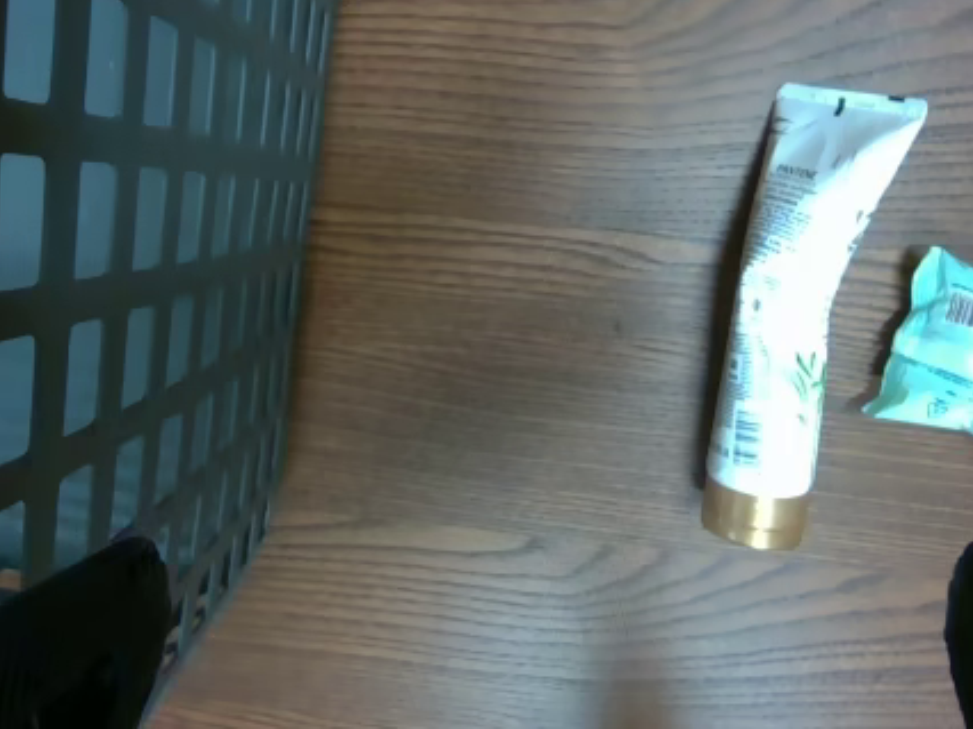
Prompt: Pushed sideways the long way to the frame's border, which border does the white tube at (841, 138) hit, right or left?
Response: left

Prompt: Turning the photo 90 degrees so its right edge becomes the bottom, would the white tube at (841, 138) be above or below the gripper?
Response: below

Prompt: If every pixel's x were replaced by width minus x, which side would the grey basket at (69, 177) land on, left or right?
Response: right

